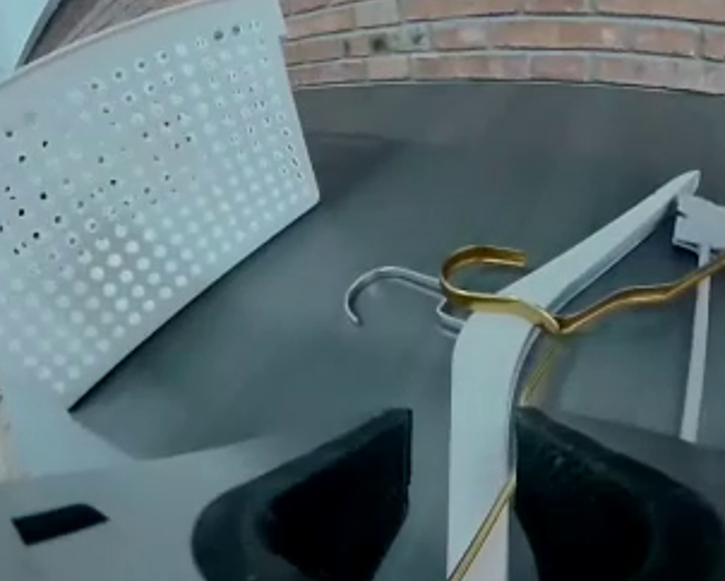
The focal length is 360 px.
[request] which one is more distant the spot at pixel [610, 169] or the spot at pixel [718, 426]
[reply] I'd go with the spot at pixel [610, 169].
[request] The spot at pixel [565, 188] is how far from the camera?
[reply] Roughly 293 millimeters from the viewpoint.
[request] Based on this photo, what's the distance between the spot at pixel [315, 219] and the spot at pixel [519, 147]?
[reply] roughly 245 millimeters
[request] distance from camera to the spot at pixel [519, 147]?
[reply] I'd say 369 millimeters.
[request] Tell me how far it is between the spot at pixel [198, 356] and the spot at pixel [718, 426].
[reply] I get 331 millimeters.
[request] Is the spot at pixel [198, 356] further away from the camera than the spot at pixel [315, 219]? Reply YES or NO.
[reply] NO
[request] Say the depth of the spot at pixel [363, 382].
[reply] The depth is 220 millimeters.
[request] Tell me how far it is between the spot at pixel [363, 382] and the spot at pixel [565, 188].
[reply] 250 millimeters
